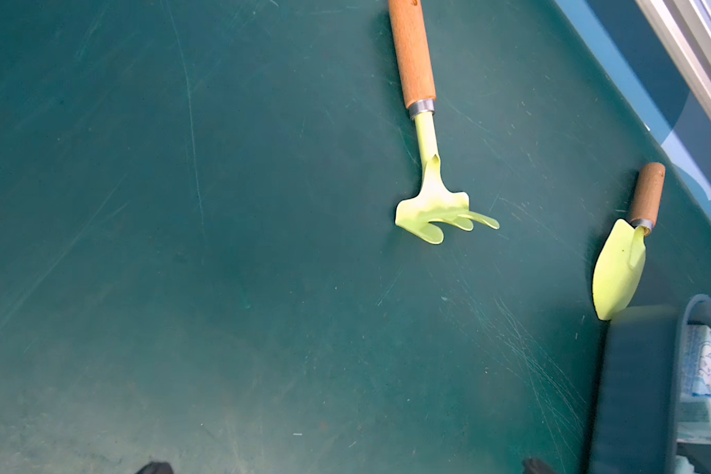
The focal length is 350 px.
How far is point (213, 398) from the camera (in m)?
0.190
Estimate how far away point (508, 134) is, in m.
0.306
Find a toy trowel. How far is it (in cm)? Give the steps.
Location: (622, 256)
Opposite edges: (602, 319), (654, 162)
Apparent size = √((654 − 602)² + (319 − 162)²) = 165 px
Real size ≈ 17.9 cm
Depth = focal length × real size / apparent size = 350 × 17.9 / 165 = 38.0 cm
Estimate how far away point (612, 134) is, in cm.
37.6
